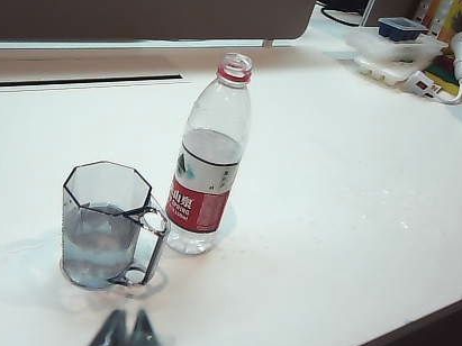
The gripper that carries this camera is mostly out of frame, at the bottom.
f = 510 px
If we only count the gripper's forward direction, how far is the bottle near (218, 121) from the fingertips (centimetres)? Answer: 36.5 centimetres
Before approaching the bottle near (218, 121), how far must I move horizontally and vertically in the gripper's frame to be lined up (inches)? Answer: Right by 1.7 inches, down by 6.0 inches
